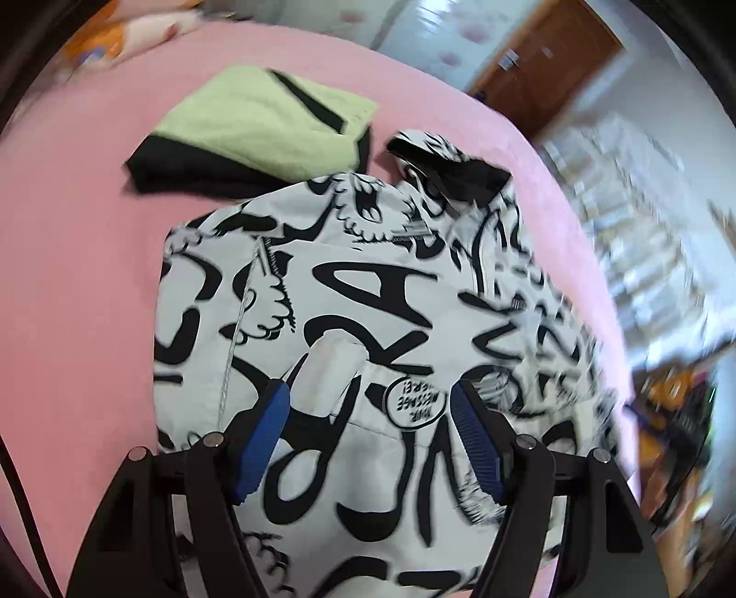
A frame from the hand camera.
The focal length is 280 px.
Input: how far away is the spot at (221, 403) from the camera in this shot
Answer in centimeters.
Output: 16.1 centimeters
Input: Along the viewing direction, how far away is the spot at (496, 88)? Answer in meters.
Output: 1.741 meters
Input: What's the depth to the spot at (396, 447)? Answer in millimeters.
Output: 192 millimeters
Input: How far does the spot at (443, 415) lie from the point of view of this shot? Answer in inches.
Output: 8.5 inches
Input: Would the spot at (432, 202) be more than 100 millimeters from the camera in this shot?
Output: yep
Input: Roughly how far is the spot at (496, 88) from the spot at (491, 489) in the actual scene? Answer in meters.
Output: 2.903 meters
